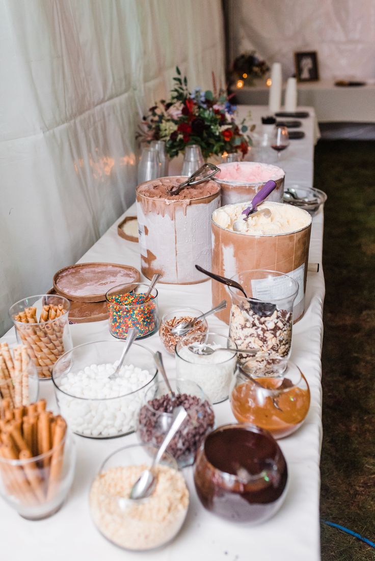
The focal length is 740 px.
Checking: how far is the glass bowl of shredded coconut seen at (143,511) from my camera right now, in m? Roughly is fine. 1.0m
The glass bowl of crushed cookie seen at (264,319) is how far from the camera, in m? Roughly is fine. 1.4m
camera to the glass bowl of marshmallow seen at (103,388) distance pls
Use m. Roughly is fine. 1.3m
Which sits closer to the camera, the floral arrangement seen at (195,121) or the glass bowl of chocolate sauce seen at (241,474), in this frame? the glass bowl of chocolate sauce
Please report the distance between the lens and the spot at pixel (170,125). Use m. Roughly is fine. 2.4m
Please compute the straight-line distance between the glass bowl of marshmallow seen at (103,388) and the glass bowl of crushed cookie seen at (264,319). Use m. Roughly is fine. 0.3m
